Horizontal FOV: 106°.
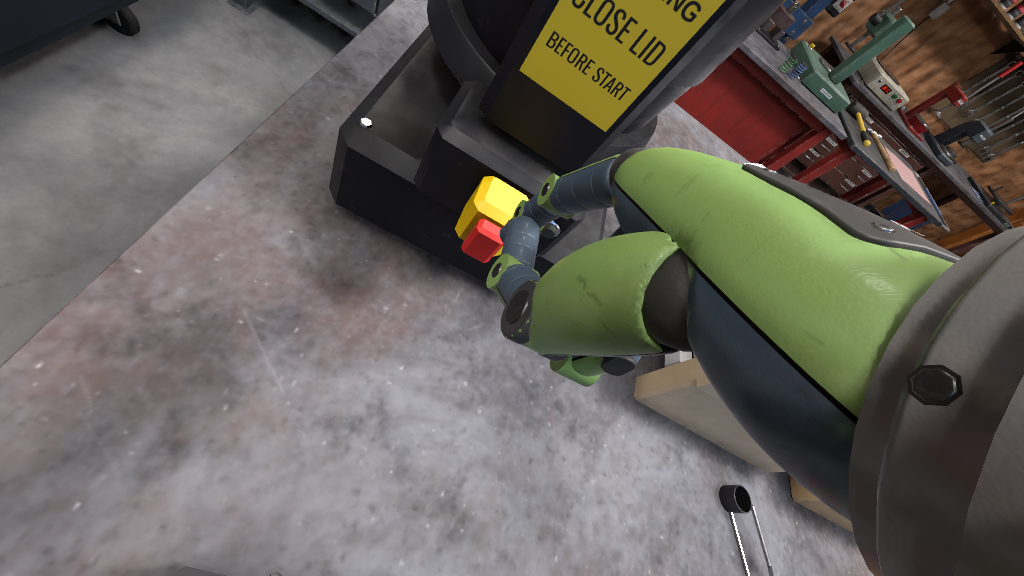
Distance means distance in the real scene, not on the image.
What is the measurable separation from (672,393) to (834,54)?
405.7cm

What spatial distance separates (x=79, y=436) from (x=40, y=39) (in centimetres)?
140.4

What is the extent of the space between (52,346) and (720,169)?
0.44 meters

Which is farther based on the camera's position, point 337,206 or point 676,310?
point 337,206

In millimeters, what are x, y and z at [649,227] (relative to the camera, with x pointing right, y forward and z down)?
(32, 90, -14)

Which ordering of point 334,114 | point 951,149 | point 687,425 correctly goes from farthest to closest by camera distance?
point 951,149 → point 687,425 → point 334,114

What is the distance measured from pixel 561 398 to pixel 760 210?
1.427 feet

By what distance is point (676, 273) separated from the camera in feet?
0.25

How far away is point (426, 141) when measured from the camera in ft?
1.26

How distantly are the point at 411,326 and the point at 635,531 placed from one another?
0.35 metres

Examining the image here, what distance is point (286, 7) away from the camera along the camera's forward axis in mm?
1668

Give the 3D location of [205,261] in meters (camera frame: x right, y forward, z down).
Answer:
(-0.279, 0.355, -0.024)

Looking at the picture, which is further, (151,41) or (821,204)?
(151,41)

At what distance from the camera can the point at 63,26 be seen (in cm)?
105.2

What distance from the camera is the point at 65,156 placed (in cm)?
106.7

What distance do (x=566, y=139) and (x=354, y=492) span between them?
0.34 m

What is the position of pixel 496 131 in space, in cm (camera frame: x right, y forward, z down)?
(-1.2, 31.4, -12.6)

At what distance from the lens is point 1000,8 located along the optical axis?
2590 mm

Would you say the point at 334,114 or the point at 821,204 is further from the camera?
the point at 334,114

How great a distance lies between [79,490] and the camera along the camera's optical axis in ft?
0.86

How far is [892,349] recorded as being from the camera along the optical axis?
0.145ft

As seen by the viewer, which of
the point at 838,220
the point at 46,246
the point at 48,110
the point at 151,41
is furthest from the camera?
the point at 151,41

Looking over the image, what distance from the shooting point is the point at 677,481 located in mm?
509
